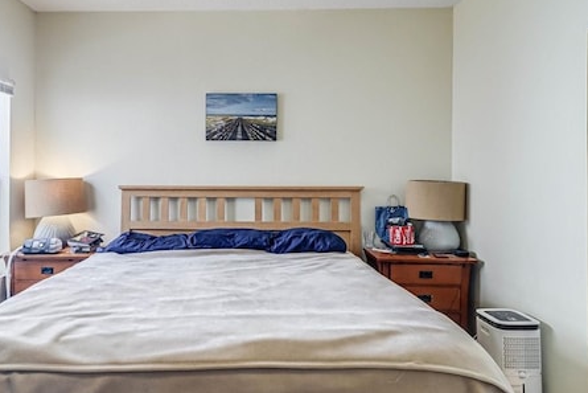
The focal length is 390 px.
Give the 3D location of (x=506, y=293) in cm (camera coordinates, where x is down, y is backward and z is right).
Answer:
(62, -274, 136)

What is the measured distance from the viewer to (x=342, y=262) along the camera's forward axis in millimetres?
2478

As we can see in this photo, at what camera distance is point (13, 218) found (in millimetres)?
2855

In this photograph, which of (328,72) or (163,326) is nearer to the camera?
(163,326)

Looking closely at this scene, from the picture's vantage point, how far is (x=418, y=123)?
10.9 ft

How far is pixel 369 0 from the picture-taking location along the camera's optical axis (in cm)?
308

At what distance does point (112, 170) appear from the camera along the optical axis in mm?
3110

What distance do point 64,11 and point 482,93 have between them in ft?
11.1

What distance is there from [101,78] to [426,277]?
2997mm

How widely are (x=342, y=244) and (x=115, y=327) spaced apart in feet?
6.25

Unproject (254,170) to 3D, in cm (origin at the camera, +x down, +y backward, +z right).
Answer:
(-22, -323, -34)

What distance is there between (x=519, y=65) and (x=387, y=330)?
6.65ft

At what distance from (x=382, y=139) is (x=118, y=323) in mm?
2573

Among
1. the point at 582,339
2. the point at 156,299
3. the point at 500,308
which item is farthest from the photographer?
the point at 500,308

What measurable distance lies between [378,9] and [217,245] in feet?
7.57

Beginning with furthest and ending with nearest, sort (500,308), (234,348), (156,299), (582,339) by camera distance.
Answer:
(500,308) > (582,339) > (156,299) > (234,348)

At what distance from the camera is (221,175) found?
320 centimetres

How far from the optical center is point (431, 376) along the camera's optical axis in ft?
3.86

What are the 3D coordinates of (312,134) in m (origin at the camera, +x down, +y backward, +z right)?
(-0.52, -3.26, 0.14)

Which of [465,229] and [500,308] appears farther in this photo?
[465,229]

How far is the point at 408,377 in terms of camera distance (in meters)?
1.16

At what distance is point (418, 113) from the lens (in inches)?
131

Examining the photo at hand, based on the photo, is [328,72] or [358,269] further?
[328,72]
